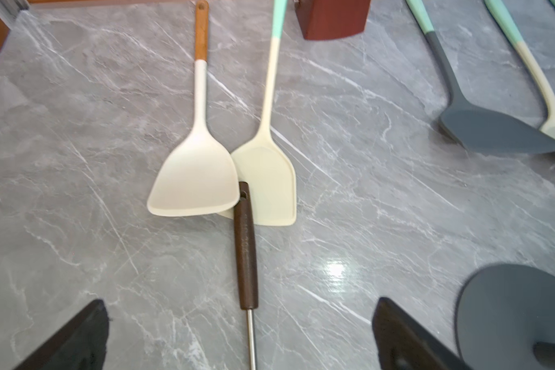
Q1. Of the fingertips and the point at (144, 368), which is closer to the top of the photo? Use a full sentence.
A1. The fingertips are nearer the top of the photo than the point at (144, 368).

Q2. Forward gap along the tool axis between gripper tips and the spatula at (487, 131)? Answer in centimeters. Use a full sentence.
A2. The fingertips would come level with the spatula at (487, 131) after a forward move of 22.1 cm.

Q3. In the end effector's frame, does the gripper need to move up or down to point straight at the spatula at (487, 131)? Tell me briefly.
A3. The gripper should go down.

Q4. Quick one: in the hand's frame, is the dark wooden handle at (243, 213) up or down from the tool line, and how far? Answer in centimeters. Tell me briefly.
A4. Go 8.5 cm down.

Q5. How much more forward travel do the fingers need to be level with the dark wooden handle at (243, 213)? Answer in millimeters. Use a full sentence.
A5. The axial distance from the jaws to the dark wooden handle at (243, 213) is 164 mm.

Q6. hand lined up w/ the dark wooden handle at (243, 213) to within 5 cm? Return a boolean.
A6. false

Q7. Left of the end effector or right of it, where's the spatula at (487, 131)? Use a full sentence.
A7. To center on the spatula at (487, 131), the arm must translate right.

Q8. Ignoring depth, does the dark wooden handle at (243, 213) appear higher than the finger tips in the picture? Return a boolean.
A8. True.

